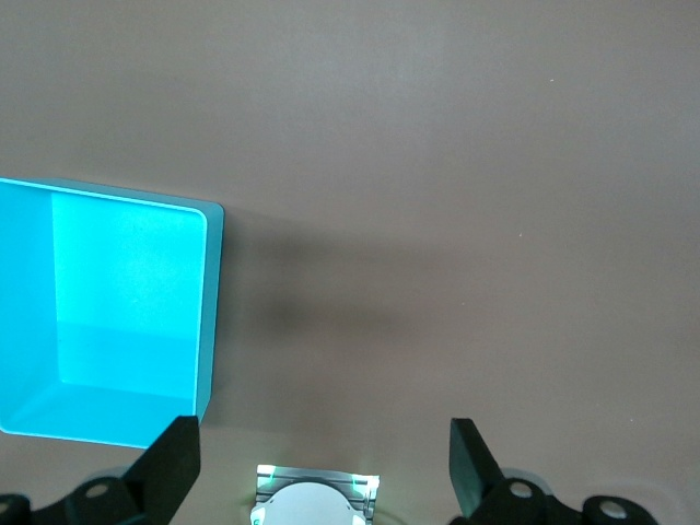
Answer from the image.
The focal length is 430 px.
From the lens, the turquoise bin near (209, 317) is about fifty-four centimetres away.
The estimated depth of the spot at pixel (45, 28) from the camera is forty-nine centimetres.
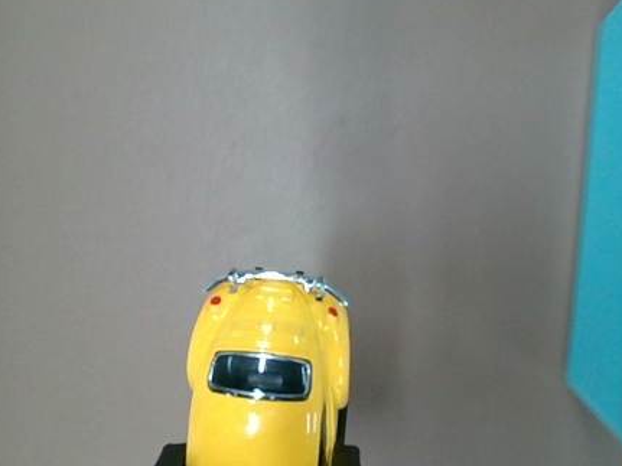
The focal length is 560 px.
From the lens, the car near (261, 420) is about fourteen centimetres away.
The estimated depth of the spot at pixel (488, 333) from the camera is thirty-two centimetres.
